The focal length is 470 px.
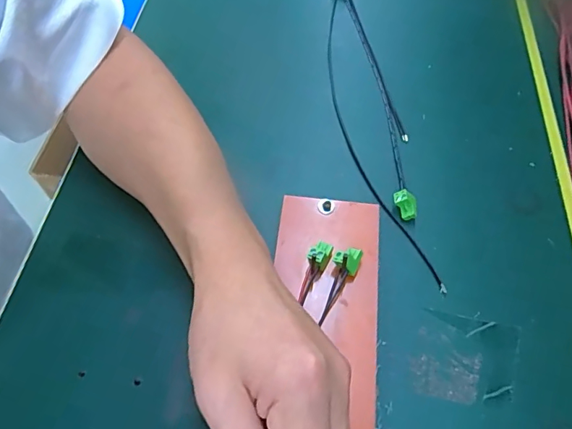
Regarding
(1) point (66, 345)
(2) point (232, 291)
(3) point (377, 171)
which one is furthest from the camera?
(3) point (377, 171)

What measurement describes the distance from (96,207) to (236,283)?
0.16 meters

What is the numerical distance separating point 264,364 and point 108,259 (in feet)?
0.57

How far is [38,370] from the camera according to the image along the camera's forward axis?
0.31 meters

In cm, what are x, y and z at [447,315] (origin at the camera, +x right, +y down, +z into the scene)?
(10.9, 6.7, 31.5)

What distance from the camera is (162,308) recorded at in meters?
0.33

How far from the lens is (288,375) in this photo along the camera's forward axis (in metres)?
0.21

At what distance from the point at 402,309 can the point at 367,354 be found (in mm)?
46

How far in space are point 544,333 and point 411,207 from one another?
120 mm

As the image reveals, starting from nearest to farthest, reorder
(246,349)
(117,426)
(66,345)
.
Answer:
(246,349), (117,426), (66,345)

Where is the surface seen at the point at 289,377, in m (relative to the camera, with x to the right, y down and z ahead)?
(0.002, 0.071, 0.212)

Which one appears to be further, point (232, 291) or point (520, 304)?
point (520, 304)

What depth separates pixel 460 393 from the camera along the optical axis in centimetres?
29.2

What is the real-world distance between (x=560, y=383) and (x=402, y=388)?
0.10 m

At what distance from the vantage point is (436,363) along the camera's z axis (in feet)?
0.99

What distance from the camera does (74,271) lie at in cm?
34.3

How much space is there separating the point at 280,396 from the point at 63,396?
160mm

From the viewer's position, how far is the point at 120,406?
0.29m

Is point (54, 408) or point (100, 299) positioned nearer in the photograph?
point (54, 408)

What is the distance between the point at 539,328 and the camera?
309 millimetres

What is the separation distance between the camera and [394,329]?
0.31 m

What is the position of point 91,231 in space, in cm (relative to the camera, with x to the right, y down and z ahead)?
(-14.1, 1.1, 35.3)
